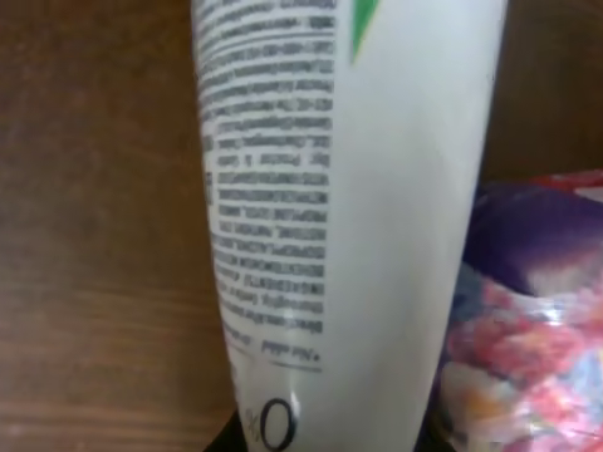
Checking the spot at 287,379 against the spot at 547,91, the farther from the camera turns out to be the spot at 547,91.
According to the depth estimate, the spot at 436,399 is 7.3cm from the camera.
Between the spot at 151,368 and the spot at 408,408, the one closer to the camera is the spot at 408,408.
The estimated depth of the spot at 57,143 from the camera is 9.6cm.
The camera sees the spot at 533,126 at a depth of 10.5cm.
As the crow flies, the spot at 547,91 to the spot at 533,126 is 1.0cm.
